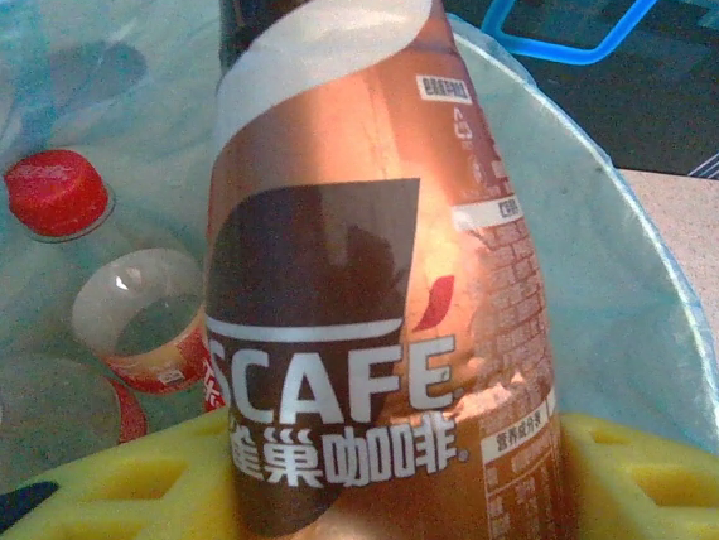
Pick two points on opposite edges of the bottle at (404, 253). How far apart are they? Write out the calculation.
True size ≈ 4.6 cm
Opposite edges: (206, 270), (531, 243)
Size in the image = √((531 − 206)² + (270 − 243)²) = 326 px
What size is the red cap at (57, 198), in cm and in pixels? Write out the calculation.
True size ≈ 3.0 cm
Opposite edges: (36, 154), (74, 232)
Size in the image = √((74 − 36)² + (232 − 154)²) = 87 px
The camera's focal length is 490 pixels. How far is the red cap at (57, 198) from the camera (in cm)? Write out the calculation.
Distance from the camera = focal length × true size ÷ size in the image = 490 × 3.0 ÷ 87 = 16.9 cm
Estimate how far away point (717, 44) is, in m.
0.444
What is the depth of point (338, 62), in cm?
6.1
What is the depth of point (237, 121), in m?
0.064
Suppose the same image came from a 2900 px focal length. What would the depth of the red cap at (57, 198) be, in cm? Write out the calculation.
Distance from the camera = focal length × true size ÷ size in the image = 2900 × 3.0 ÷ 87 = 100.0 cm
